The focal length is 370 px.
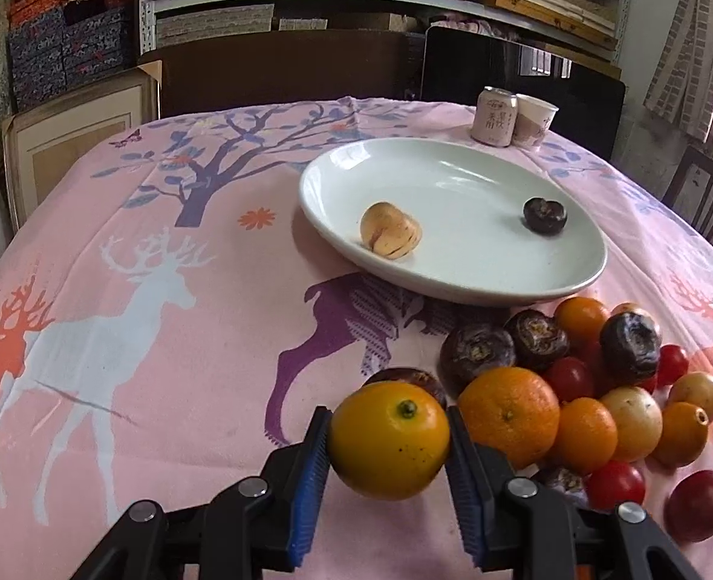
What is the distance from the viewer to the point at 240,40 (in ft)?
3.163

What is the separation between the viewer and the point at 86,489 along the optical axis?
0.391ft

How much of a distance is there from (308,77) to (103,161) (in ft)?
2.825

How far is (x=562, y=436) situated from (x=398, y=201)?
244 millimetres

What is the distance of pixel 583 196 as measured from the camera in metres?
0.403

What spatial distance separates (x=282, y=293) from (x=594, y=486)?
207 millimetres

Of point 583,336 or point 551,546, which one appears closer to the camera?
point 551,546

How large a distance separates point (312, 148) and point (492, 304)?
0.338 metres

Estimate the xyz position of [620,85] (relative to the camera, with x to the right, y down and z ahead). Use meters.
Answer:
(1.120, -0.943, 1.144)

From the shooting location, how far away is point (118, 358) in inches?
7.13

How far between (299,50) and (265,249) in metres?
1.078

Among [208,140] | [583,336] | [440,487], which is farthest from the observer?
[208,140]

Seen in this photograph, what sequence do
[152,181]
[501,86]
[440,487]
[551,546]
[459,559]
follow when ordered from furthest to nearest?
[501,86] > [152,181] > [440,487] > [459,559] > [551,546]

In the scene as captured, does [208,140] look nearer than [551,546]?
No

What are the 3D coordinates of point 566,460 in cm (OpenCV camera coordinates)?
(9.3, 7.4, 13.3)

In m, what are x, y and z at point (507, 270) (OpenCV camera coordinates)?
(0.111, -0.016, 0.258)

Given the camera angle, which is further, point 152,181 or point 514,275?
point 152,181

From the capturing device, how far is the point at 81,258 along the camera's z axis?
0.249m

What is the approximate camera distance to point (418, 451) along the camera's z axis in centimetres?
9.0

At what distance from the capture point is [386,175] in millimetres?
356

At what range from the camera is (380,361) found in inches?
7.84

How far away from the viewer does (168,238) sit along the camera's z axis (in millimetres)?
276

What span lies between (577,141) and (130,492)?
1725 mm
